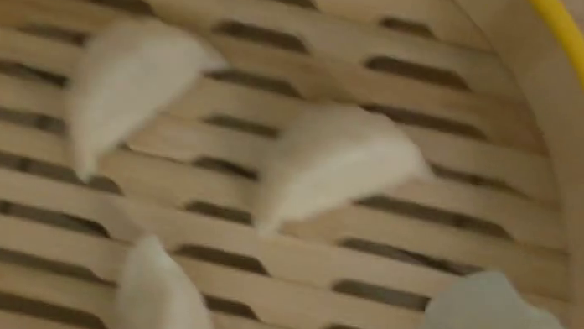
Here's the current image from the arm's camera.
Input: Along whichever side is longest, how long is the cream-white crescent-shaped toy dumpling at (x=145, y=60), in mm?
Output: around 48 mm
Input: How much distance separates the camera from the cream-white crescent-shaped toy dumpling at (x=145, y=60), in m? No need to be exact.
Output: Its depth is about 0.24 m.
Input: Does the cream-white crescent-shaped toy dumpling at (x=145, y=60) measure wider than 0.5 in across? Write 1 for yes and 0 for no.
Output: 1
